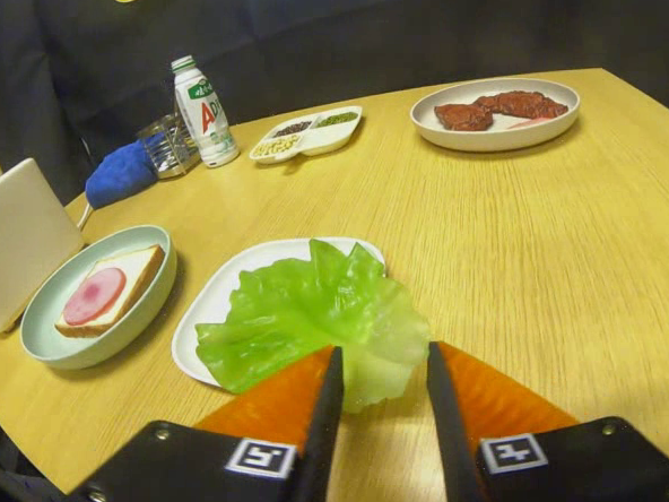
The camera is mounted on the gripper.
The spot at pixel 248,117 appears at a camera distance of 84.6 cm.
From where the picture was taken, the spot at pixel 440,349 is about 13.9 cm away.
Out of the spot at pixel 570,171 and the spot at pixel 644,245, closest to the camera is the spot at pixel 644,245.
In camera coordinates, the spot at pixel 631,216 has a depth of 20.8 cm.
